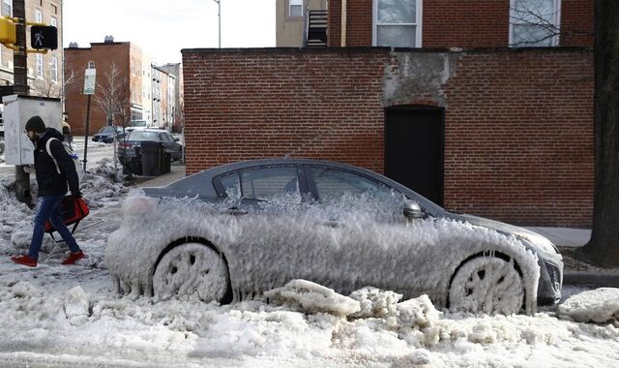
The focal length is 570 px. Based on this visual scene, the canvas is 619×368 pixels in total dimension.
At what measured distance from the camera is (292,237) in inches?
217

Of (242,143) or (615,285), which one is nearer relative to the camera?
(615,285)

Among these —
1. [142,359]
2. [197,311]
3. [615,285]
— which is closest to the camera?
[142,359]

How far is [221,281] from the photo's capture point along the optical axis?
5434 millimetres

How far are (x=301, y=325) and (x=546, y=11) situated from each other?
11.1 m

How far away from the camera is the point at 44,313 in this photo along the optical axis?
16.6ft

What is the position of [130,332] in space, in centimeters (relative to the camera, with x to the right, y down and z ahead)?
(-148, 123, 470)

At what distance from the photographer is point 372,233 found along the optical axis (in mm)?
5457

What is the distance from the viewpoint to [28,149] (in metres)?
10.4

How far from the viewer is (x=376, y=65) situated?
36.3 ft

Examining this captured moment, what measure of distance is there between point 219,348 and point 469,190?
7929 mm

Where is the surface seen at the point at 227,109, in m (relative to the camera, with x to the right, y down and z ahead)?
(-1.60, -1.45, 11.16)

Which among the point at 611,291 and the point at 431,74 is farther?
the point at 431,74

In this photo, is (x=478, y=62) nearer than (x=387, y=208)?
No

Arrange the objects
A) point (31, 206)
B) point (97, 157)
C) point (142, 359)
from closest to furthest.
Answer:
point (142, 359) < point (31, 206) < point (97, 157)

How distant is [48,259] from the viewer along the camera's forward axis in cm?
756

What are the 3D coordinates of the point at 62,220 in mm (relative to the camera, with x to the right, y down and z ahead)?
(-3208, 471, 7387)

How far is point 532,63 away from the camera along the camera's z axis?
436 inches

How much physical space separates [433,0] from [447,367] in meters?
10.4

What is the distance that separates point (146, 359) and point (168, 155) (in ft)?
52.8

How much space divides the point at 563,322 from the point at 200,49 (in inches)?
326

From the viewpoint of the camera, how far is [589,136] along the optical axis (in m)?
11.1

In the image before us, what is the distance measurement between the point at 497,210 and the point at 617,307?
626 cm
